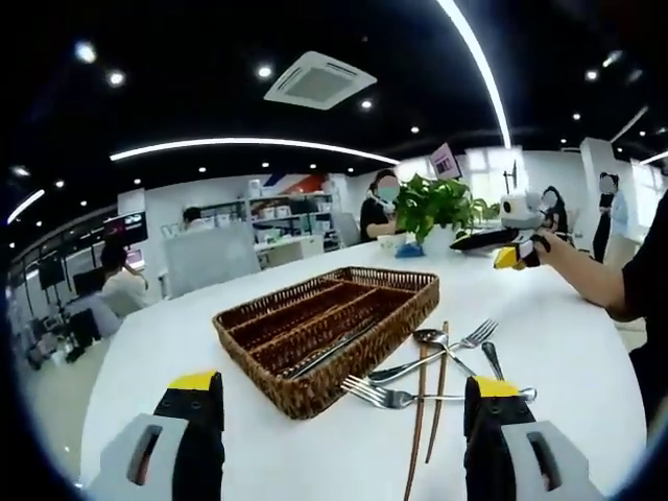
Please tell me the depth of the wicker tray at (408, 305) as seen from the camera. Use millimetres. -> 293
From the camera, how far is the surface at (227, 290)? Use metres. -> 0.694
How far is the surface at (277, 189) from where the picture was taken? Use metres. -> 4.678
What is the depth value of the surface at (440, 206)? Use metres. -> 0.672
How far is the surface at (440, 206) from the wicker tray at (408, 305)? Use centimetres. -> 51.8
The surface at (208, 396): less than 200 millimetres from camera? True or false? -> true
